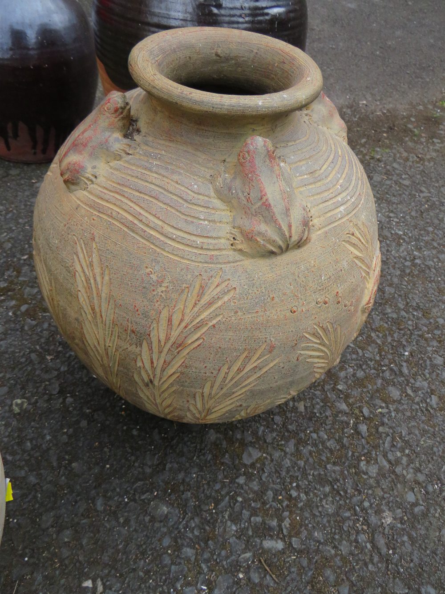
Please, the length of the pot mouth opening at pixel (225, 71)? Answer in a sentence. A ruler laid along the pot mouth opening at pixel (225, 71) would read about 24.3 centimetres.
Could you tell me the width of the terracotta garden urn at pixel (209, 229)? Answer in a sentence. Edge to edge, the terracotta garden urn at pixel (209, 229) spans 45.4 centimetres.
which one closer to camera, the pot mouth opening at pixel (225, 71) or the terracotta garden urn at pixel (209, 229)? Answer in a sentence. Depth-wise, of the pot mouth opening at pixel (225, 71) and the terracotta garden urn at pixel (209, 229), the nearer is the terracotta garden urn.
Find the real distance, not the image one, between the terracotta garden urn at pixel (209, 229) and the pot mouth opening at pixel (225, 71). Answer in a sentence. The straight-line distance between the terracotta garden urn at pixel (209, 229) and the pot mouth opening at pixel (225, 71) is 26.9 centimetres.
